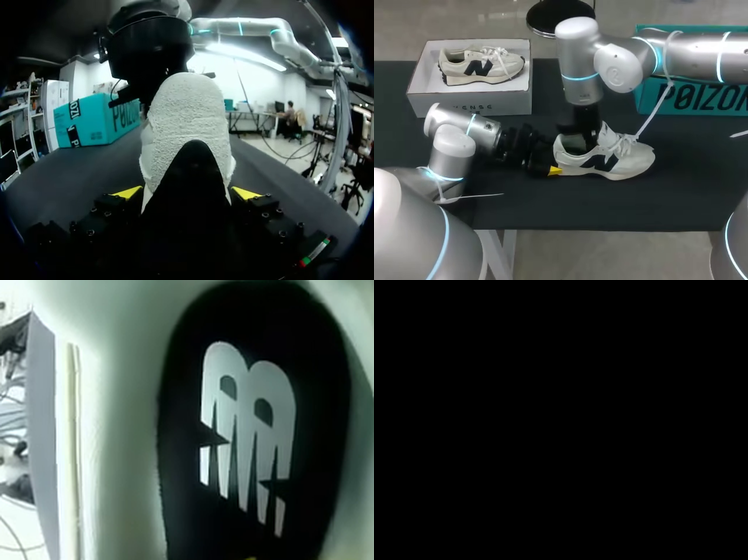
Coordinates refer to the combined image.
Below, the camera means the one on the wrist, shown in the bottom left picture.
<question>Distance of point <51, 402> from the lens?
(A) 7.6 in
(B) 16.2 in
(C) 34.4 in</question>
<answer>A</answer>
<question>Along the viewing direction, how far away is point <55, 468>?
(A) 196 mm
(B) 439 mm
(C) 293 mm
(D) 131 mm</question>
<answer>A</answer>
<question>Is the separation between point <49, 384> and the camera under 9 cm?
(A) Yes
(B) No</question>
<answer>B</answer>
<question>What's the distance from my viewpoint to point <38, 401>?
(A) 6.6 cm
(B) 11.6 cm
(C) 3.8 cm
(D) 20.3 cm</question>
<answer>D</answer>
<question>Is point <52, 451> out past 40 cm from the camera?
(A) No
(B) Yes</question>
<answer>A</answer>
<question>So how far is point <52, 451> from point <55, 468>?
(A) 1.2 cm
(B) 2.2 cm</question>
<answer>A</answer>
